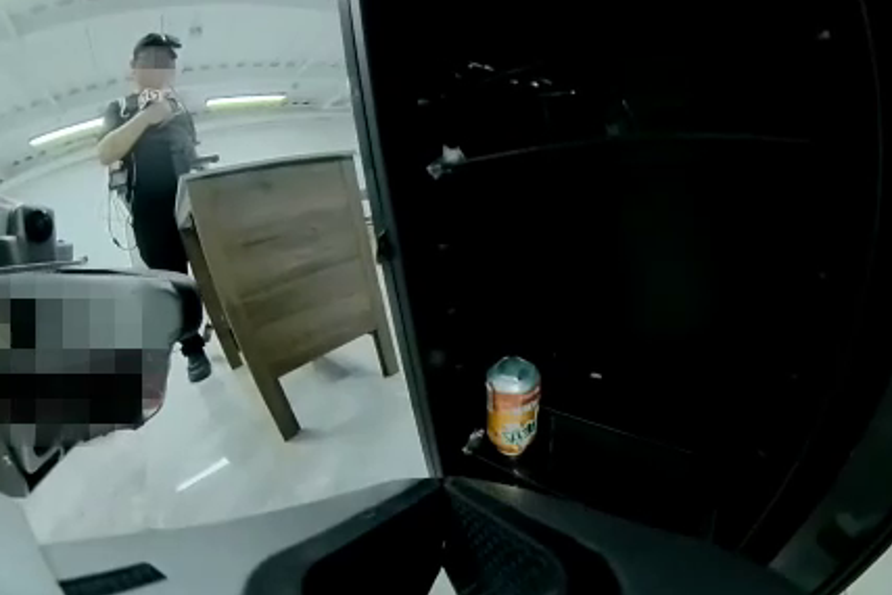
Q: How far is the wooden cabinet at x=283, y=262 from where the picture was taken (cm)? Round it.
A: In this image, the depth of the wooden cabinet at x=283, y=262 is roughly 82cm.
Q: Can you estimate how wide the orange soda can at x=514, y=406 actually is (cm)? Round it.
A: From the image, the width of the orange soda can at x=514, y=406 is estimated at 7cm.
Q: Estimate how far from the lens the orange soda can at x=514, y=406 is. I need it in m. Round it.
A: The orange soda can at x=514, y=406 lies at roughly 0.37m from the camera.
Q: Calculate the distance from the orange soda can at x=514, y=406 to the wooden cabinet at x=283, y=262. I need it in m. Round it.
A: The distance from the orange soda can at x=514, y=406 to the wooden cabinet at x=283, y=262 is 0.76m.
